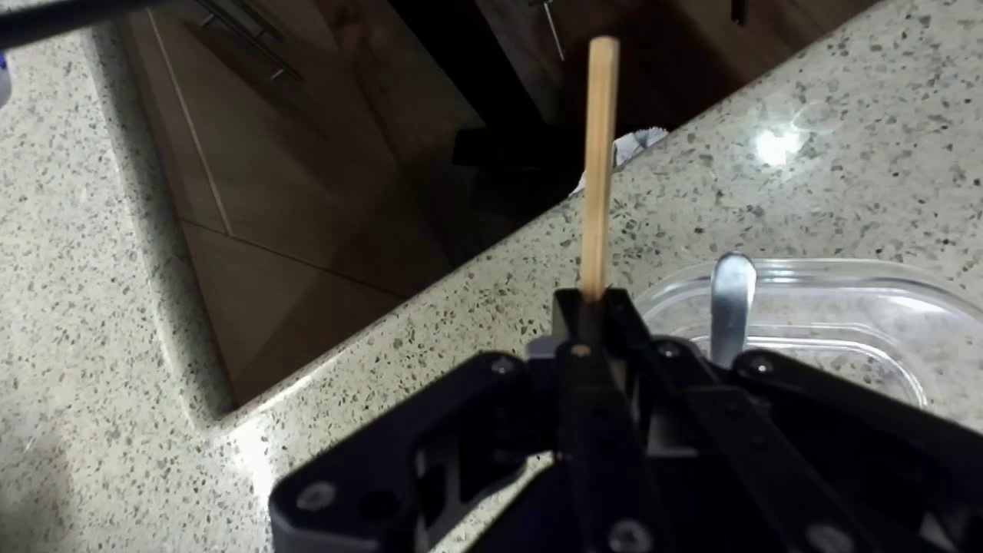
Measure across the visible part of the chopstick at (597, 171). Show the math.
Actual span ≈ 7.1 cm
Edge pixels: (592, 300), (604, 36)
Span in the image = √((604 - 592)² + (300 - 36)²) = 264 px
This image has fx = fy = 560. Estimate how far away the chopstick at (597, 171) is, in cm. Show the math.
Distance = focal length × actual span / span in the image = 560 × 7.1 / 264 = 15.1 cm
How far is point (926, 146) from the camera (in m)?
0.23
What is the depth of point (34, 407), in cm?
37.6
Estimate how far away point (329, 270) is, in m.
0.63
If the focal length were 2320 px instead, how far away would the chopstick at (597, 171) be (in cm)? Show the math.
Distance = focal length × actual span / span in the image = 2320 × 7.1 / 264 = 62.4 cm
